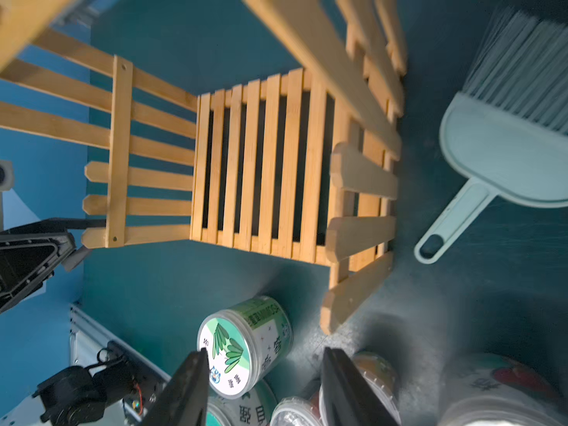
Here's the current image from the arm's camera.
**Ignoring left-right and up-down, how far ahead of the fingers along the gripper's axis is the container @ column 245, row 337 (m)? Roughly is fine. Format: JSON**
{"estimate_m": 0.13}

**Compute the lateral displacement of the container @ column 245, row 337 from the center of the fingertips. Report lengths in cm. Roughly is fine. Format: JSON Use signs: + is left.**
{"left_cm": 2}

